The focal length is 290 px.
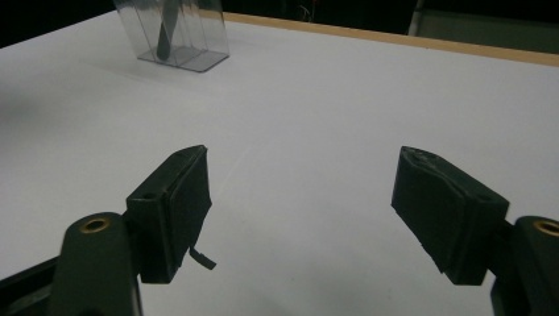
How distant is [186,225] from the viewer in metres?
0.082

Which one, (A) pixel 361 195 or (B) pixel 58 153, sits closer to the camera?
(A) pixel 361 195

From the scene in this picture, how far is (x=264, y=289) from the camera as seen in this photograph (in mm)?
152

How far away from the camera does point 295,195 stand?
19.7 centimetres

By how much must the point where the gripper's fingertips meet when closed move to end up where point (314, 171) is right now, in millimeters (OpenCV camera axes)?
(18, 1, 101)

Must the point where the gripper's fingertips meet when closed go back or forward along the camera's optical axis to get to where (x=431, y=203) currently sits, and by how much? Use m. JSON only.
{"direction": "back", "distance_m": 0.027}

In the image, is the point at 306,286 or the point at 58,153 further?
the point at 58,153

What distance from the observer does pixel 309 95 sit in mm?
294

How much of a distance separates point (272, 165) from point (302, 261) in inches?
3.23

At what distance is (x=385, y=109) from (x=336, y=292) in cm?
17.8

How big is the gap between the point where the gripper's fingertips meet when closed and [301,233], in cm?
7.3

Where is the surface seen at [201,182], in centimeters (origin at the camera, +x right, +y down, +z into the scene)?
(-2.5, 0.8, 9.4)

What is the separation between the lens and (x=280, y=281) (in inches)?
6.07

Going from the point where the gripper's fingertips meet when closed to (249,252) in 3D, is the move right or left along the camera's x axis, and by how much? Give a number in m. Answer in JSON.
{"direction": "left", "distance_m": 0.026}

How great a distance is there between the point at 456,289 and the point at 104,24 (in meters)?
0.632

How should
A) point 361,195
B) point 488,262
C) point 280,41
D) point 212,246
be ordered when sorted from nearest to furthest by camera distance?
point 488,262 → point 212,246 → point 361,195 → point 280,41

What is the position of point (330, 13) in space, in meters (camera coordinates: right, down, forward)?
(0.306, -0.856, 1.677)

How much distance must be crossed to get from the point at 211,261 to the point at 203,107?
0.564 ft

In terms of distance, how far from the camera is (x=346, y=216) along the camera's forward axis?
0.182 metres

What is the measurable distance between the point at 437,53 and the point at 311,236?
299mm

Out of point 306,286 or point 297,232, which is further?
point 297,232

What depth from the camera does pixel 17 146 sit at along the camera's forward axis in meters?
0.261

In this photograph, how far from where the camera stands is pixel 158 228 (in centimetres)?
6.8

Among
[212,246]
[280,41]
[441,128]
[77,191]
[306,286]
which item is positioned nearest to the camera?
[306,286]

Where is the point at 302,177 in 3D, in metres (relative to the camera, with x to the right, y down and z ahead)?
(0.018, 0.013, 0.210)

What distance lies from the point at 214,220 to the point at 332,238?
3.01 inches

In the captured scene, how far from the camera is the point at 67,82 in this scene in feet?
1.159
